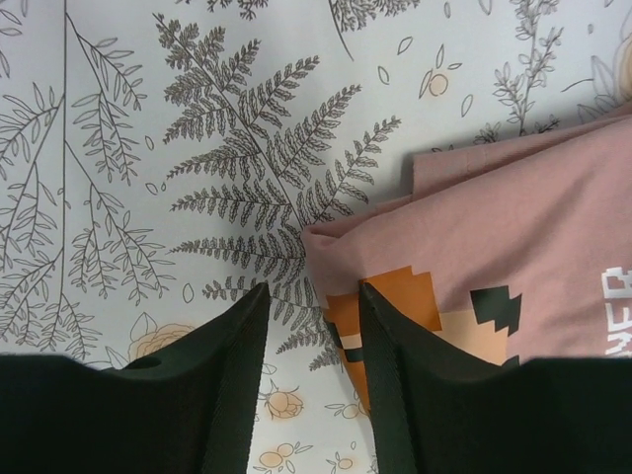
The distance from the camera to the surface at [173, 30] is 126 mm.
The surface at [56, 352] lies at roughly 172 mm from the camera.
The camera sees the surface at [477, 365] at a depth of 73 mm.
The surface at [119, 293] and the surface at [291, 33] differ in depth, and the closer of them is the surface at [291, 33].
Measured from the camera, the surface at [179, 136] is 139 mm away.
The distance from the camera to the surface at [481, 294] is 150 mm.
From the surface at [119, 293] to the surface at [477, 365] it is 141 mm.
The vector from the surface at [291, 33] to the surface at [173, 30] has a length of 39 mm.
